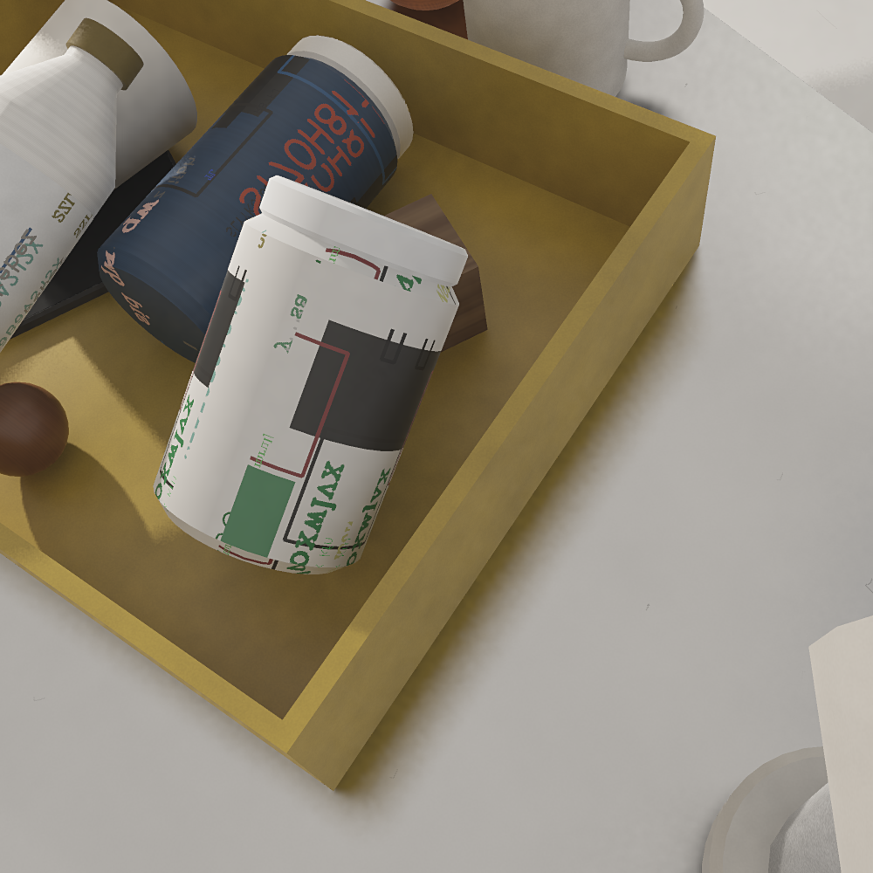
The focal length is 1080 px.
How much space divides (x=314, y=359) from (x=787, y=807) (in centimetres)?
22.2

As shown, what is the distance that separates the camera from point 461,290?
0.471 metres

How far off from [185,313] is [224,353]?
0.081 metres

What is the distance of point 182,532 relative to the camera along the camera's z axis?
1.566 feet

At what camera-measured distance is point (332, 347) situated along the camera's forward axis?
0.372m

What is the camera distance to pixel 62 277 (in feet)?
1.778

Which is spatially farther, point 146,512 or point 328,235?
point 146,512

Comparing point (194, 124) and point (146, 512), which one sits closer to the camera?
point (146, 512)

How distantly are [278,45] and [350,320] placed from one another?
0.272 m

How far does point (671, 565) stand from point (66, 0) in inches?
15.40

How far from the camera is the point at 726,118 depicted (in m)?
0.551

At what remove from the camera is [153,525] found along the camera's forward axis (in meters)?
0.481

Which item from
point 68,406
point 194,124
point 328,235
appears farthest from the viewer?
point 194,124

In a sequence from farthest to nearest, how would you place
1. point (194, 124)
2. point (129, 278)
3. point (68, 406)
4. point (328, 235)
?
point (194, 124) > point (68, 406) > point (129, 278) > point (328, 235)

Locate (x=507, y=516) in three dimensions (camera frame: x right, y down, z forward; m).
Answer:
(0.030, 0.033, 0.451)

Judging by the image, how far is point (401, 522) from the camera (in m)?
0.467

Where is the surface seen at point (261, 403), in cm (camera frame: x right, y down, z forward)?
(-6.1, -1.1, 37.6)

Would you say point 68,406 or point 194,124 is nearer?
point 68,406

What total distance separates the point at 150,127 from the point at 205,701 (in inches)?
10.83

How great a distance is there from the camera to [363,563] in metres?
0.460

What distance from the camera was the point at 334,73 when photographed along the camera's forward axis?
0.488m

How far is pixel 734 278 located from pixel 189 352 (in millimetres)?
257

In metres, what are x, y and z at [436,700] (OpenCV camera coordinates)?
(0.000, 0.106, 0.432)
